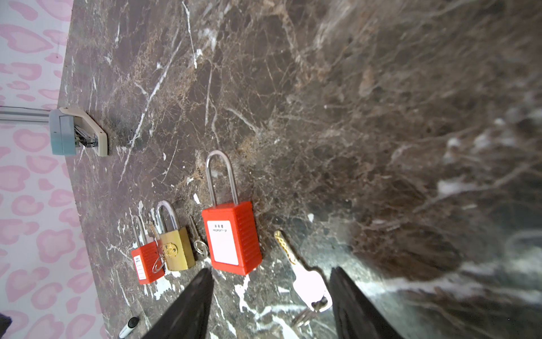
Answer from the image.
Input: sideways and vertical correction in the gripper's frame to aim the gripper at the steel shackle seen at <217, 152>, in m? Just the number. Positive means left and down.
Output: 0.038, -0.034
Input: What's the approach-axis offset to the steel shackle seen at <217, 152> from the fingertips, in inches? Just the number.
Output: 2.9
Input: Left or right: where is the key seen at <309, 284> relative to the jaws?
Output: right
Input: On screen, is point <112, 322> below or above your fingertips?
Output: Below.
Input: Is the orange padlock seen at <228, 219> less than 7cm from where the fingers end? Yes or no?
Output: Yes.
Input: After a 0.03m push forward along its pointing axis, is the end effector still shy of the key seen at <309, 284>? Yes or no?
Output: No.
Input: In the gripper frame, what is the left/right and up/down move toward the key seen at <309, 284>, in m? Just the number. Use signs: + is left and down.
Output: -0.027, 0.031
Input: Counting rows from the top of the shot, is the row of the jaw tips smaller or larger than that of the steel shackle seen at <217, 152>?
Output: Larger.
